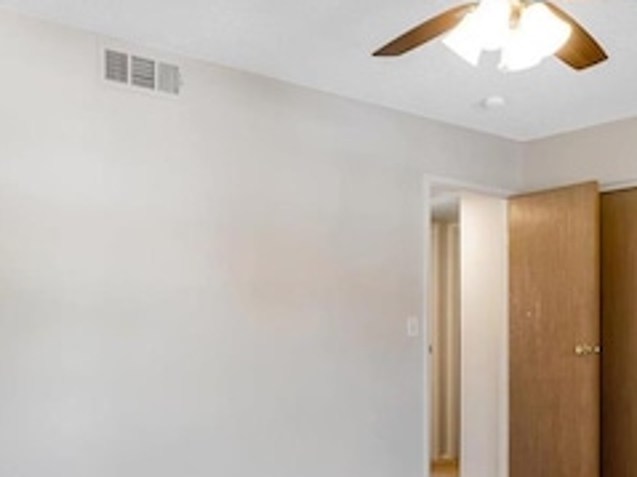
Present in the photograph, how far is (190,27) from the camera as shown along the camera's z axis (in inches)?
139

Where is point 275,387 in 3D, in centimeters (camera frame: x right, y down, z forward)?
(-19, 76, 401)

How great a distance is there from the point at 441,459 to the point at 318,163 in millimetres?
3275

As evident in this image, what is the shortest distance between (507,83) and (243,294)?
1.72 m

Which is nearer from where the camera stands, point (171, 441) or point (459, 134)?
point (171, 441)

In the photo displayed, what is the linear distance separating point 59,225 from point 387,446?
2.10m

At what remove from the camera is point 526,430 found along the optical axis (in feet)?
15.9

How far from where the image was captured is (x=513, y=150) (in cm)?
521

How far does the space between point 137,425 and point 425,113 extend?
7.75ft

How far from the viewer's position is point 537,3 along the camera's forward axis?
2.31m

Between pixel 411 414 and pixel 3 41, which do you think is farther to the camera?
pixel 411 414

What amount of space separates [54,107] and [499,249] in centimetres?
296

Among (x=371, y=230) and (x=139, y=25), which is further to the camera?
(x=371, y=230)

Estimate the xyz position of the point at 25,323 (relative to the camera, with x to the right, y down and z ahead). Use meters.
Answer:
(-1.15, 0.35, 3.40)

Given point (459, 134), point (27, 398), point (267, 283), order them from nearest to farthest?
point (27, 398) < point (267, 283) < point (459, 134)

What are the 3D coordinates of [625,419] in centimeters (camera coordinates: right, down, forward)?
(189, 111, 454)

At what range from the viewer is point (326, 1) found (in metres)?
3.12

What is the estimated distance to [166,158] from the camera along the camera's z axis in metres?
3.79

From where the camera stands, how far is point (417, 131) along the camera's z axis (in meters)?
4.69

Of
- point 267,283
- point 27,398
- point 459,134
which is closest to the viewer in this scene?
point 27,398

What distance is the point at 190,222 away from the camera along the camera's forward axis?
151 inches

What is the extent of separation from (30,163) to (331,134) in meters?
1.53

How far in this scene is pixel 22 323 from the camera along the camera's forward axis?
3392 millimetres
